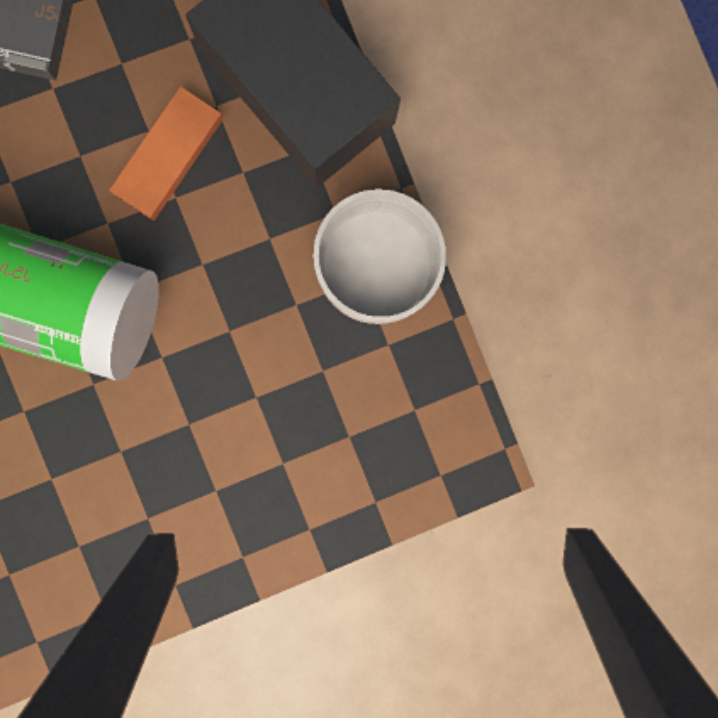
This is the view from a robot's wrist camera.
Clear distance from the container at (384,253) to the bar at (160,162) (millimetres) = 87
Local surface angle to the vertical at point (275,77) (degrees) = 90
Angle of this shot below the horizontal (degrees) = 87
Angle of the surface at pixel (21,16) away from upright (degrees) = 90
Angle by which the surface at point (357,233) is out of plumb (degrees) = 90
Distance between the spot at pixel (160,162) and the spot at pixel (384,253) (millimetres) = 137
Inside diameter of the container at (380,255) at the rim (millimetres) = 66
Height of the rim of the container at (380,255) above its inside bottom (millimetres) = 29
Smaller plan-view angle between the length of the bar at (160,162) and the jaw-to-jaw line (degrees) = 56
